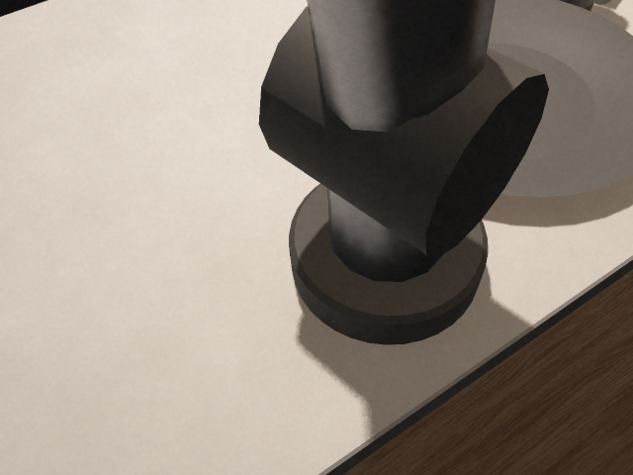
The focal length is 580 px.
At what distance from the camera does the surface at (554, 69) appear? Answer in metres. Answer: Approx. 0.520 meters.
How far away does the surface at (116, 392) sit from the point where this was shot? Answer in metres. Answer: Approx. 0.360 meters.
What's the camera depth reading for the surface at (321, 208)? Answer in metres. Answer: Approx. 0.396 meters.
I need the actual distance from the surface at (605, 152) to the surface at (116, 392), not the on-screen one. Answer in metres. Answer: Approx. 0.392 meters.
